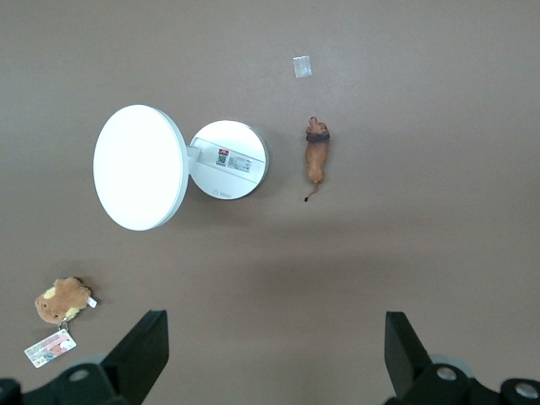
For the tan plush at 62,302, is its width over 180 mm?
no
